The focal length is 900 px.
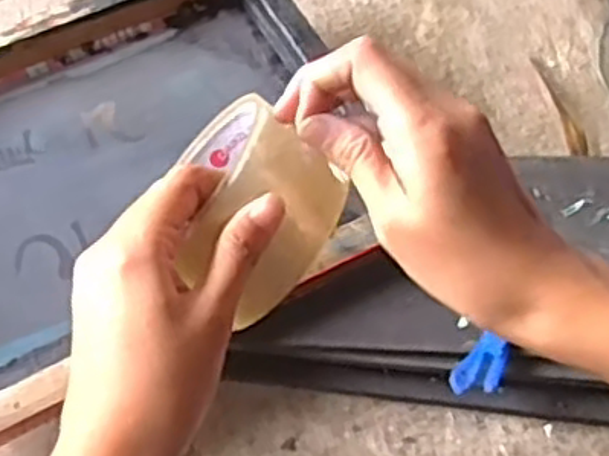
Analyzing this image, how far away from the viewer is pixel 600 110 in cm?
91.9

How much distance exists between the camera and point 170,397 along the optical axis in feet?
0.980

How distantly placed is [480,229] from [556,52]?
27.44 inches

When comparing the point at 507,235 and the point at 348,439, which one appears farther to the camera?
the point at 348,439

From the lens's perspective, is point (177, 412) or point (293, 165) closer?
point (177, 412)

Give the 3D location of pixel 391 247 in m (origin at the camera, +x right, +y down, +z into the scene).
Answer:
(0.031, 0.007, 0.327)

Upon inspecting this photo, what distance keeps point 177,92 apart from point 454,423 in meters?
0.379

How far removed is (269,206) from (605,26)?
738 millimetres

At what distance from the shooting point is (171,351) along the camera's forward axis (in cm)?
30.1

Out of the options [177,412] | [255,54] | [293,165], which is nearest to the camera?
[177,412]

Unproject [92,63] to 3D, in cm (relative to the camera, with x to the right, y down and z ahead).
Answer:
(-20.2, -15.7, 84.3)

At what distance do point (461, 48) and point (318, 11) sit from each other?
0.160 m

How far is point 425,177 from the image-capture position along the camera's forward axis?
310mm

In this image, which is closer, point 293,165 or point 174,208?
point 174,208

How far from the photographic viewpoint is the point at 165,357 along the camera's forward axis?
300mm

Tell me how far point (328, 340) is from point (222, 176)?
0.417m

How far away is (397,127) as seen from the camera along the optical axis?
31.4cm

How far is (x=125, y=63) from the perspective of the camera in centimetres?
84.3

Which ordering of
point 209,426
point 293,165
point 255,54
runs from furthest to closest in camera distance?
point 255,54 → point 209,426 → point 293,165

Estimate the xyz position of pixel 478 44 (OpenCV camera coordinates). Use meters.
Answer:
(0.184, -0.194, 0.948)

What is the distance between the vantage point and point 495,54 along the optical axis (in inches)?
37.11

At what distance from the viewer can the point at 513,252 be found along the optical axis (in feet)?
1.020

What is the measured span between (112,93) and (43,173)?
99 millimetres
